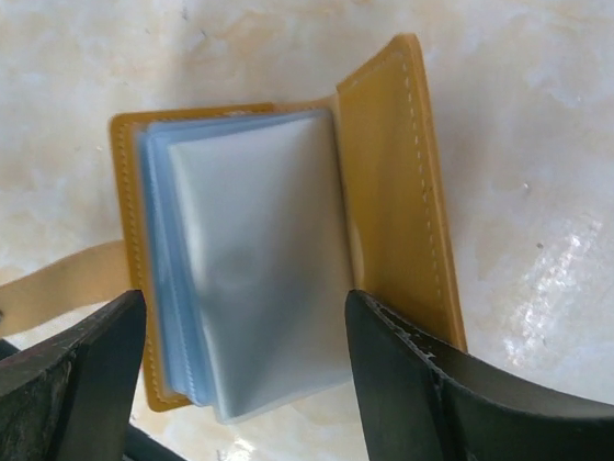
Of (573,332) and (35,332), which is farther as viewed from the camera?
(35,332)

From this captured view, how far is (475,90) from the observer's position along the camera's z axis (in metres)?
0.16

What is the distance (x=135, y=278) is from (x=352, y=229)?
2.91 inches

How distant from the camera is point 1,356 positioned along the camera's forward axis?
0.23 meters

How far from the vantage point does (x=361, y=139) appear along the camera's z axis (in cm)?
14.3

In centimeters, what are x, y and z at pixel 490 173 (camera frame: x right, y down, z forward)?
(6.1, -1.9, 16.5)

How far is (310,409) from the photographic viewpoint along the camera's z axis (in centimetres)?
19.0

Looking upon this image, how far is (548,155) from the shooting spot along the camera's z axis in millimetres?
161

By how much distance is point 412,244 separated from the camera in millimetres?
126

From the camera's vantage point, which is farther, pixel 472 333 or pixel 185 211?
pixel 472 333

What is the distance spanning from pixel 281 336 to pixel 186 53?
116 millimetres

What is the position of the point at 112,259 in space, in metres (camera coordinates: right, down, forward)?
(-0.065, 0.010, 0.152)

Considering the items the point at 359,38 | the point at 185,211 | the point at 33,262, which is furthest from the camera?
the point at 33,262

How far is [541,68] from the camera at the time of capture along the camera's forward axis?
6.23 inches

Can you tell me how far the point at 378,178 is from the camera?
0.453ft

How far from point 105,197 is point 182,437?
0.11 m

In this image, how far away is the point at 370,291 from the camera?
15.5 cm

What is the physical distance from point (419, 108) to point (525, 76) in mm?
66

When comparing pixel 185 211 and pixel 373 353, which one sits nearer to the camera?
pixel 373 353

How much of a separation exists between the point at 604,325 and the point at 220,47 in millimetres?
166

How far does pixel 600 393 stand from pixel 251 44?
0.17 meters

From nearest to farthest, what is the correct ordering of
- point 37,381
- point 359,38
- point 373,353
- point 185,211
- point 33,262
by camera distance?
point 37,381 → point 373,353 → point 185,211 → point 359,38 → point 33,262

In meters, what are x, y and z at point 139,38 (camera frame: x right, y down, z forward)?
(-0.069, -0.079, 0.189)
